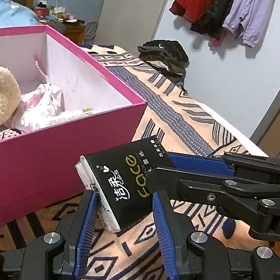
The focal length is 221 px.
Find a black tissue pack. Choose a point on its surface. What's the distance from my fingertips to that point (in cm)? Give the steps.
Where the fingertips would meet: pixel (125, 197), depth ≈ 13.1 cm
Black tissue pack: pixel (125, 181), depth ≈ 12.4 cm
Ahead = object depth - fingertip depth = 12.4 - 13.1 = -0.7 cm
Right of the fingertips ≈ 0.0 cm
Down from the fingertips ≈ -1.1 cm
Distance = √(ahead² + right² + down²) = √((-0.7)² + 0.0² + (-1.1)²) = 1.3 cm
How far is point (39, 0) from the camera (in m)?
1.720
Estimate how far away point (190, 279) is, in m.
0.062
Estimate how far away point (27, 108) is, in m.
0.258
